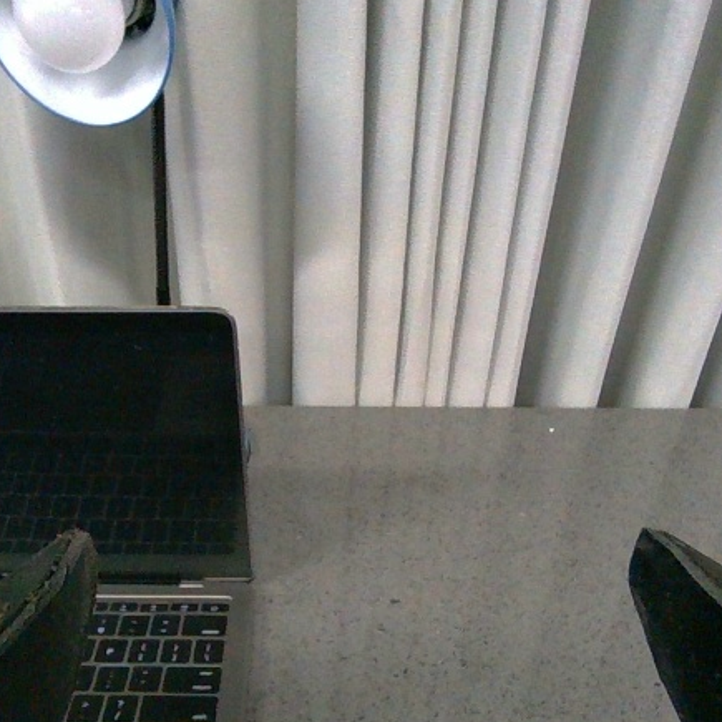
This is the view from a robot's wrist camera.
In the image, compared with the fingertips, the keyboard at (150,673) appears lower.
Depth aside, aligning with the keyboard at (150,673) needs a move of 9.2cm to the left and 25.3cm down.
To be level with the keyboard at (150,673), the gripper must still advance 17.3cm.
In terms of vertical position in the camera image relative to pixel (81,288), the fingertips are further down.
